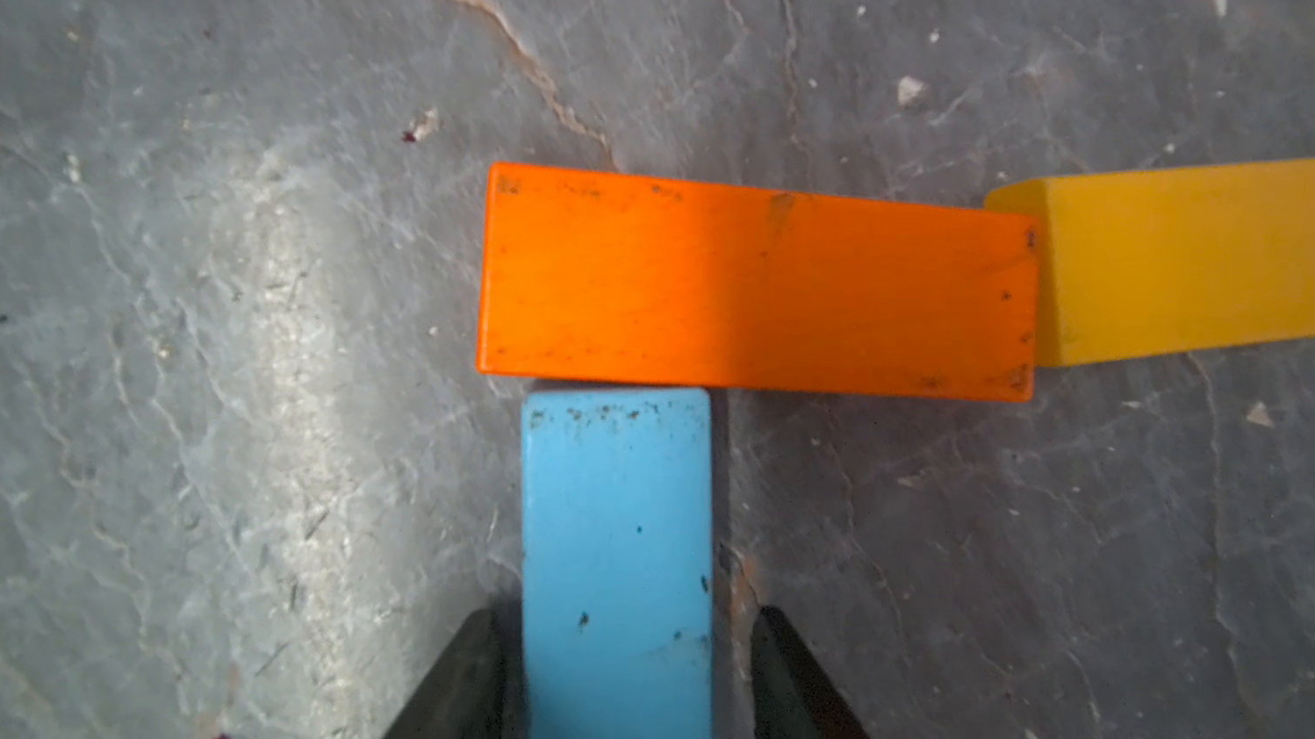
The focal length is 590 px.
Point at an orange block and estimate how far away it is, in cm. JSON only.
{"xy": [758, 283], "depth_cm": 9.2}
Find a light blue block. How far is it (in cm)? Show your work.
Position in the image: (618, 505)
Edges: (522, 625), (713, 625)
Size in pixels = 713 - 522 = 191 px
Physical size: about 2.9 cm
Distance = focal length * physical size / size in pixels = 590 * 2.9 / 191 = 9.0 cm
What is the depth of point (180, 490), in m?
0.094
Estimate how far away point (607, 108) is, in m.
0.103
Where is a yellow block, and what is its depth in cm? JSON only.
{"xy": [1261, 260], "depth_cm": 10.2}
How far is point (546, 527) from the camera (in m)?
0.087
